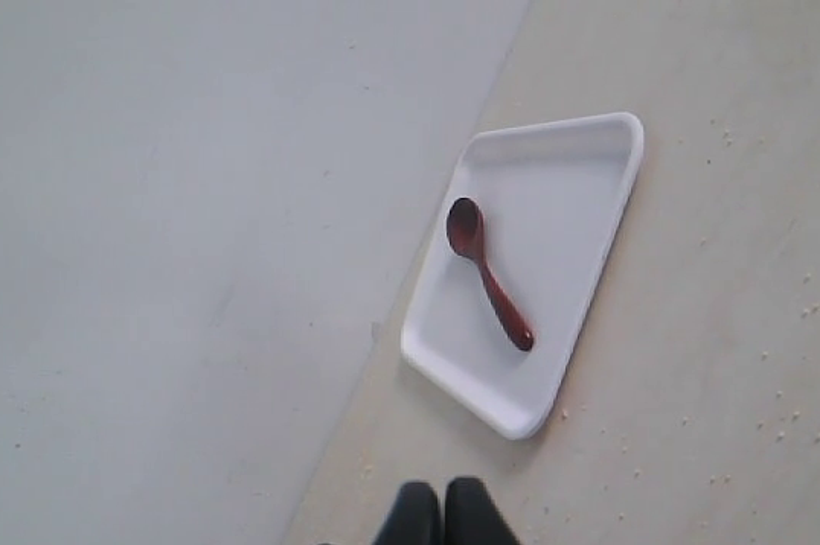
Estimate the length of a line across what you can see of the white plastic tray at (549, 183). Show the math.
Actual span ≈ 20.0 cm
Opposite edges: (463, 402), (564, 120)
Span in the image = √((564 - 463)² + (402 - 120)²) = 300 px
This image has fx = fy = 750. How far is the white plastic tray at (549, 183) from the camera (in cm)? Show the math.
Distance from the camera = focal length · actual span / span in the image = 750 · 20.0 / 300 = 50.0 cm
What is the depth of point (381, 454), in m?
0.63
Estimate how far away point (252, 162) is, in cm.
62.6
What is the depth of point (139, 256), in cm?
64.0
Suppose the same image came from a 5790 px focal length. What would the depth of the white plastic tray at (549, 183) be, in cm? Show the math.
Distance from the camera = focal length · actual span / span in the image = 5790 · 20.0 / 300 = 386.0 cm
